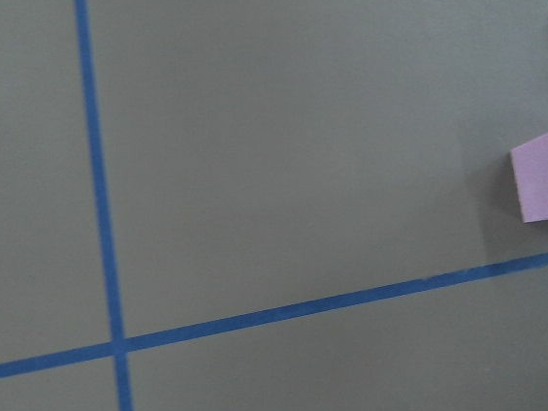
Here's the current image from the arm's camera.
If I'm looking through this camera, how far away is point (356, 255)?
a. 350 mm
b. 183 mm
a
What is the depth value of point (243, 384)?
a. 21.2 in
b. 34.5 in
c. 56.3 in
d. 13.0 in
d
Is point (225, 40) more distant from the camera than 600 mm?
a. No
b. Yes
a
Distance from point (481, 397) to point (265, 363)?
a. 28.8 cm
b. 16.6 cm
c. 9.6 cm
b
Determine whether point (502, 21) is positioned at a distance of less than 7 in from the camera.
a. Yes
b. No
b
